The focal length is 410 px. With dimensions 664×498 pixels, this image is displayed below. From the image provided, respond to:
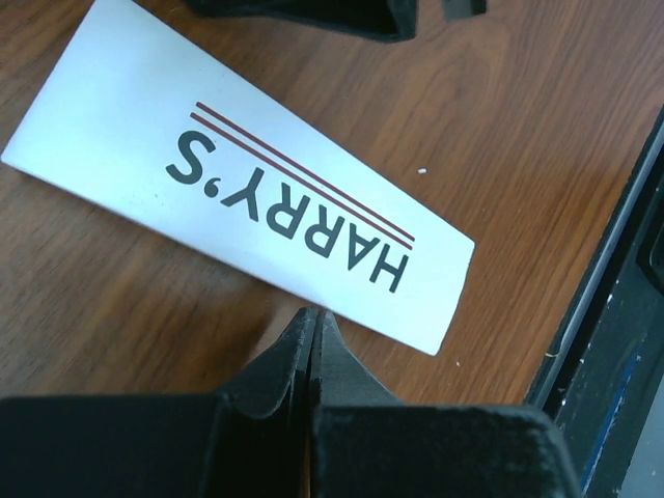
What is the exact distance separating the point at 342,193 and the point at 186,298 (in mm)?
73

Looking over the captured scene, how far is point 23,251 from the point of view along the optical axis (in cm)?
13.0

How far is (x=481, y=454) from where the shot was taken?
0.102ft

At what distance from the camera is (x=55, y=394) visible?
0.136 metres

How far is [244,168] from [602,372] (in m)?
0.317

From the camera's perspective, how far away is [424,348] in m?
0.172

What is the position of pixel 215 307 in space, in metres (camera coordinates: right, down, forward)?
(-0.049, 0.022, 0.162)

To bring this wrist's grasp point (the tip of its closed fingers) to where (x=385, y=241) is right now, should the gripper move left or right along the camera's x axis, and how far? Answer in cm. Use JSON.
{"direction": "right", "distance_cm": 2.6}

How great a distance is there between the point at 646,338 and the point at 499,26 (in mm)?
283

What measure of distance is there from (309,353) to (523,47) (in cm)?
24.7

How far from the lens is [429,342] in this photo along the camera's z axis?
6.80 inches

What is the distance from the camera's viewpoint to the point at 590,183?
297 mm

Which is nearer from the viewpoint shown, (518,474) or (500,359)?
(518,474)

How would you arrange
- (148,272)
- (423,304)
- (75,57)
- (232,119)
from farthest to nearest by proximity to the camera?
(423,304), (148,272), (232,119), (75,57)

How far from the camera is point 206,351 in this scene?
161 mm

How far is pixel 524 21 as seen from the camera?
9.85 inches

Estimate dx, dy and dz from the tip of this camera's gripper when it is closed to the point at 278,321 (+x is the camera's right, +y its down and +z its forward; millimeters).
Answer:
(-18, 5, 28)

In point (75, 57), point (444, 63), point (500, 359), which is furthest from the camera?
point (500, 359)

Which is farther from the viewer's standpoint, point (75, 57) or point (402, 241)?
point (402, 241)

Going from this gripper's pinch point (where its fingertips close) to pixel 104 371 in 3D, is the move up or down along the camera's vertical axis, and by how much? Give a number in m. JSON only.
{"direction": "down", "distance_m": 0.018}

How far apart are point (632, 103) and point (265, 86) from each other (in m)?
0.314

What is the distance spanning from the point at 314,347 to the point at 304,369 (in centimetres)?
1.6

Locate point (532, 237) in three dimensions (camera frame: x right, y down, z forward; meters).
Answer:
(0.127, -0.010, 0.264)

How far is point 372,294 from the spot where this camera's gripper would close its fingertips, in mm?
25

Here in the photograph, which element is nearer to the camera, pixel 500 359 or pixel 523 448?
pixel 523 448

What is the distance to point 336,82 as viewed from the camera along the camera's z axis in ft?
0.608

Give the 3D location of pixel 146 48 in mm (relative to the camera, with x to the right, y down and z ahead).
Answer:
(-55, -59, 115)
